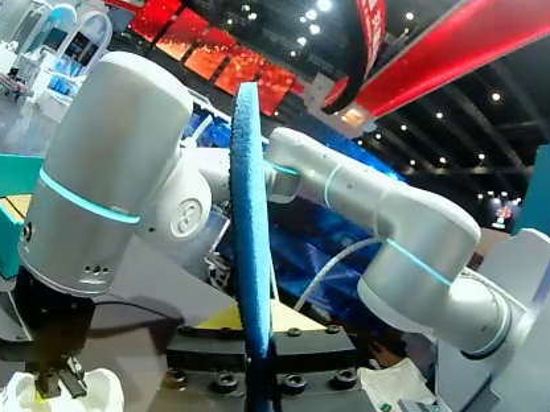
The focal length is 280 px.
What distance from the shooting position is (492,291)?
0.321 metres

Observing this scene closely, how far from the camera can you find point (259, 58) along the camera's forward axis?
6.601 metres

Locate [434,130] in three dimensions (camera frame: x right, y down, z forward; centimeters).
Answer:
(437.0, -205.8, 658.7)

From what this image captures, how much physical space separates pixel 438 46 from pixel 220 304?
186.97 inches

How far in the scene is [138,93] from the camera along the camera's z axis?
16.4 centimetres

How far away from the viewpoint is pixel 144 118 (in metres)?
0.170

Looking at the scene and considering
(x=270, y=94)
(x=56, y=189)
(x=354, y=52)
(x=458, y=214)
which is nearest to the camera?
(x=56, y=189)

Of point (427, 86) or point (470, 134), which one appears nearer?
point (427, 86)

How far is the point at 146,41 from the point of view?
229.37 inches

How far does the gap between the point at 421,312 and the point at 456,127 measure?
293.69 inches

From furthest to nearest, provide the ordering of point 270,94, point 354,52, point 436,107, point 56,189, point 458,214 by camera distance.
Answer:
point 270,94
point 436,107
point 354,52
point 458,214
point 56,189

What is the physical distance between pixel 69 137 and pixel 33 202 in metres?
0.059

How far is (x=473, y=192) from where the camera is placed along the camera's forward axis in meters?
6.843

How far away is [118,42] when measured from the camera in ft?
18.363

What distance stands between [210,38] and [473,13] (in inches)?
241.46

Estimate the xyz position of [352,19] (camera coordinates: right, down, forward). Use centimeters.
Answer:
(136.4, -326.7, 397.8)

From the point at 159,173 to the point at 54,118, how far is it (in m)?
5.486

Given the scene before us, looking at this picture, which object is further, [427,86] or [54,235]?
[427,86]

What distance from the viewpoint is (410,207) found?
13.47 inches

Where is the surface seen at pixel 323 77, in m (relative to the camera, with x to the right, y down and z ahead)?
(1.284, -3.409, 6.801)

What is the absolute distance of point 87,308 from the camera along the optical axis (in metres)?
0.197

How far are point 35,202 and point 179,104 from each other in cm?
13.6

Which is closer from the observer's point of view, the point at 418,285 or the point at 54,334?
the point at 54,334
